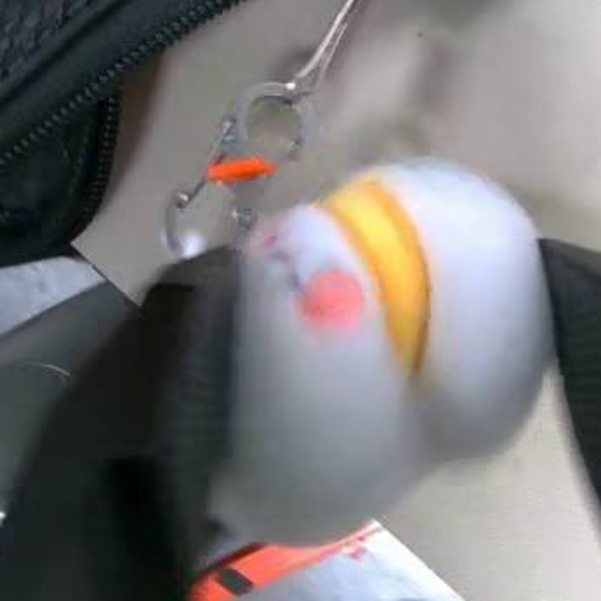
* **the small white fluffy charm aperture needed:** 4.0 centimeters
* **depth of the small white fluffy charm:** 8.5 centimeters
